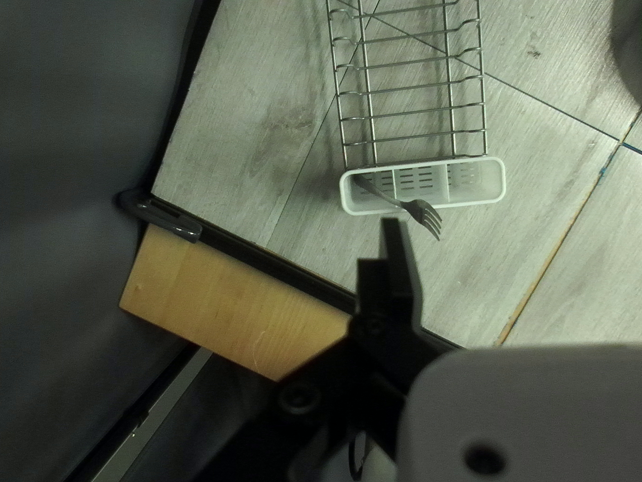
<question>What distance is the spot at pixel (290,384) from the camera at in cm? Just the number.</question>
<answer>9.7</answer>
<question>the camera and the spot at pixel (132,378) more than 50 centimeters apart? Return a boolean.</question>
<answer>true</answer>
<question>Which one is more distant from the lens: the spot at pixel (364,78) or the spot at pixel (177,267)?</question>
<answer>spot at pixel (177,267)</answer>
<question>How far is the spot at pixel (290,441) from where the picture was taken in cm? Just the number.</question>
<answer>9.1</answer>
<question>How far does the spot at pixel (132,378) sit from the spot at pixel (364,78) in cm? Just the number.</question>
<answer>54.3</answer>
